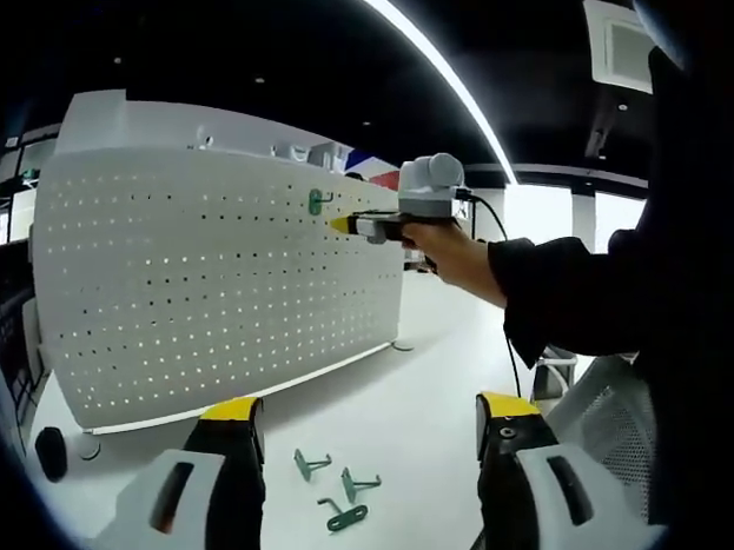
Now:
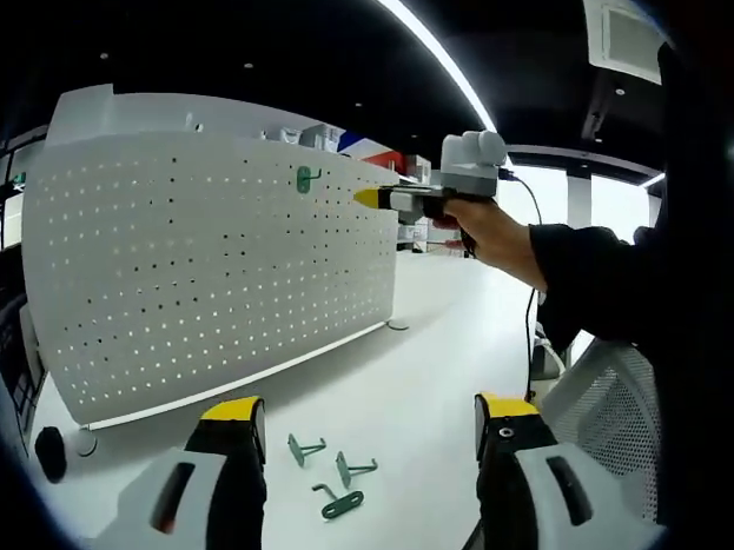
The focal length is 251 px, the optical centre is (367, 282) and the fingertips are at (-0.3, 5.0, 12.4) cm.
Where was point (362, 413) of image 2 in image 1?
[367, 432]
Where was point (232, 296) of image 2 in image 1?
[242, 313]
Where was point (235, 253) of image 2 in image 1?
[246, 272]
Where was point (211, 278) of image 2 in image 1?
[222, 295]
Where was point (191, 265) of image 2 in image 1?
[203, 282]
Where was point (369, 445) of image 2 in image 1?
[373, 462]
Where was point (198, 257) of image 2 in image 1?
[210, 274]
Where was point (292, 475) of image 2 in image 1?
[298, 490]
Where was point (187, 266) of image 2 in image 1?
[200, 283]
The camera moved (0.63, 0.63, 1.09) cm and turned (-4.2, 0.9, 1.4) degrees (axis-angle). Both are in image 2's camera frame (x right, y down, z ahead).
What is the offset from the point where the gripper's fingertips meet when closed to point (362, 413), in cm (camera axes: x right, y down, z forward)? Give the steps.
In image 1: (367, 432)
Lens distortion: too large to triangulate
Depth ≈ 30.8 cm
Right of the camera ≈ -0.8 cm
Down from the camera ≈ 18.0 cm
From the fingertips = (right, down, depth) - fingertips = (-0.8, 18.0, 30.8) - (-0.3, 5.0, 12.4) = (-0.5, 13.0, 18.4) cm
If I closed now, would that point be between the fingertips? no
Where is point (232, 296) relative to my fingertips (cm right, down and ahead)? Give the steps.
In image 1: (242, 313)
Lens distortion: too large to triangulate
Depth ≈ 31.3 cm
Right of the camera ≈ -18.9 cm
Down from the camera ≈ 2.0 cm
From the fingertips = (right, down, depth) - fingertips = (-18.9, 2.0, 31.3) - (-0.3, 5.0, 12.4) = (-18.6, -3.0, 18.9) cm
If I closed now, would that point be between the fingertips? no
